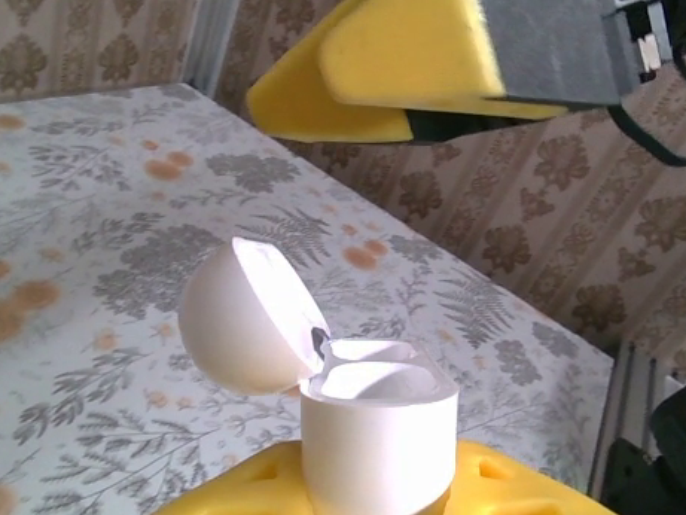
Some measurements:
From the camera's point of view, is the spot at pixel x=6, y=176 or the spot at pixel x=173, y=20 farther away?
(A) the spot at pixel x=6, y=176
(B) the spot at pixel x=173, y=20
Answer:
B
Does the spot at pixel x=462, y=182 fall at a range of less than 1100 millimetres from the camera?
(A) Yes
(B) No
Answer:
A
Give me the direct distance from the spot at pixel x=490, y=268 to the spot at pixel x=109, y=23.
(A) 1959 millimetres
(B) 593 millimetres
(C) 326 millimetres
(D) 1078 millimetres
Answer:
B
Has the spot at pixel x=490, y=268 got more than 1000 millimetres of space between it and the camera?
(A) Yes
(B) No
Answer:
B
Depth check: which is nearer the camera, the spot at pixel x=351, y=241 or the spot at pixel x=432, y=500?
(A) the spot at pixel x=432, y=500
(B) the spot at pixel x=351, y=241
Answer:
A
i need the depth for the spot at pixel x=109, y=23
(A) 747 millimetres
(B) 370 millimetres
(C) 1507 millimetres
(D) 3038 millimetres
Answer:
A
